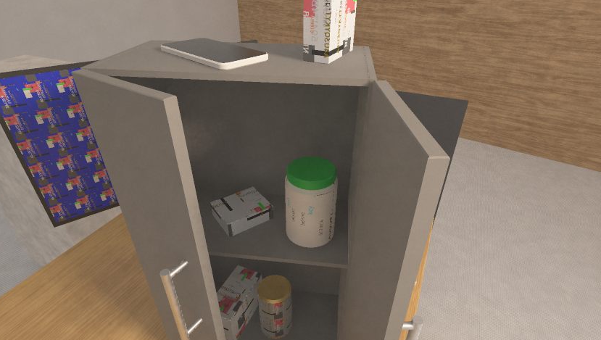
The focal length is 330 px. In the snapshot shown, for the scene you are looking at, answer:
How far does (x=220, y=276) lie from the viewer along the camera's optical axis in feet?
2.574

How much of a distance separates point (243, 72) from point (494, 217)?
7.021 ft

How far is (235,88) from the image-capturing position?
532 mm

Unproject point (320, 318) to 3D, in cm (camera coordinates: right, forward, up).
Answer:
(4.2, 71.5, -32.2)

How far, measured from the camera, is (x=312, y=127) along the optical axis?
55.2 centimetres

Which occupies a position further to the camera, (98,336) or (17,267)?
(17,267)

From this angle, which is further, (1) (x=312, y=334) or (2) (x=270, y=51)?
(1) (x=312, y=334)

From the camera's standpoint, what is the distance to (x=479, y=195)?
7.336 feet

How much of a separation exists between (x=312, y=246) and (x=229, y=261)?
31.7 centimetres

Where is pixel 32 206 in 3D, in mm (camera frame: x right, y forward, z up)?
(-1101, 1351, -152)

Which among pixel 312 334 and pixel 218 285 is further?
pixel 218 285

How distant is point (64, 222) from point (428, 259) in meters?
1.605

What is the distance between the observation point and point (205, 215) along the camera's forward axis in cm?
58.1

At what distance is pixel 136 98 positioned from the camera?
1.022 ft

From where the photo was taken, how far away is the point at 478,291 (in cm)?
157.7

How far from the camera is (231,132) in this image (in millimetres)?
575

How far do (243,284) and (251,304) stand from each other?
0.047m
